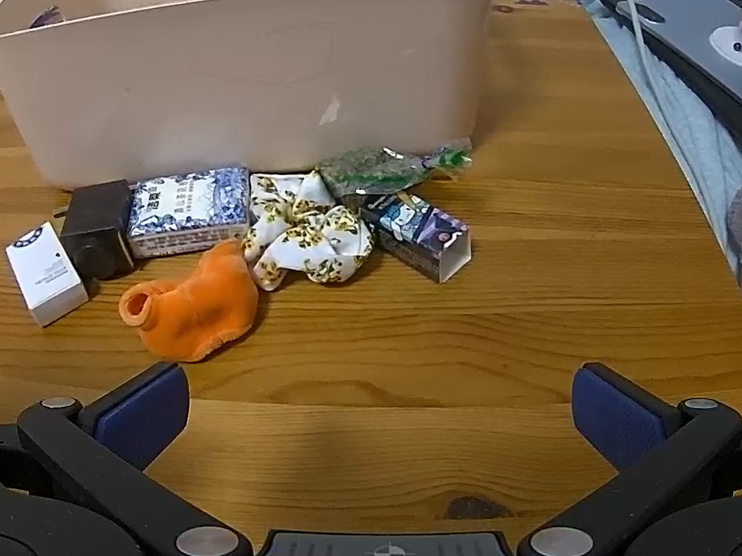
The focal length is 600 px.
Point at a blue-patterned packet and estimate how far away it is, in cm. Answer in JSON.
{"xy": [198, 210], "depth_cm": 29.3}
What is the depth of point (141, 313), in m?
0.24
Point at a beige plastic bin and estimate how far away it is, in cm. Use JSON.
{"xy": [287, 36], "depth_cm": 27.4}
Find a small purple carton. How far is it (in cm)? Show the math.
Position in the image: (412, 228)
Edge pixels: (366, 201), (466, 262)
Size in pixels = √((466 - 366)² + (262 - 201)²) = 117 px
True size ≈ 5.6 cm
Depth = focal length × true size / size in pixels = 600 × 5.6 / 117 = 28.7 cm
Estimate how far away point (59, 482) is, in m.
0.07
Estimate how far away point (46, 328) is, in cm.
26.4
